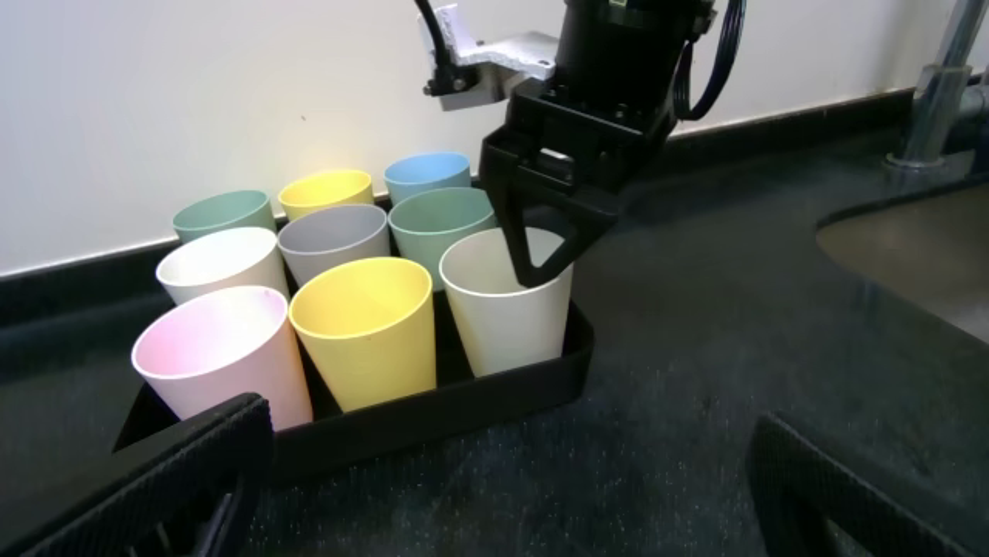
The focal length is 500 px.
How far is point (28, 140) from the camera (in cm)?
39.1
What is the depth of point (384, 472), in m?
0.272
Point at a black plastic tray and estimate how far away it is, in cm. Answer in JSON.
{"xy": [472, 403], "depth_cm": 27.2}
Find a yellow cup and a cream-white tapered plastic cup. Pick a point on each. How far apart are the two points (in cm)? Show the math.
Yellow cup: pixel (362, 307), depth ≈ 29.4 cm
Cream-white tapered plastic cup: pixel (510, 316), depth ≈ 25.8 cm
Offset in the image plane ≈ 8.5 cm
Depth offset = 29.4 − 25.8 = 3.6 cm
Total distance = √(offset in the image plane² + depth offset²) = √(8.5² + 3.6²) = 9.2 cm
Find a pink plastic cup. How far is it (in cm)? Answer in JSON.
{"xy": [224, 327], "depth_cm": 28.3}
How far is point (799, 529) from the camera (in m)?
0.075
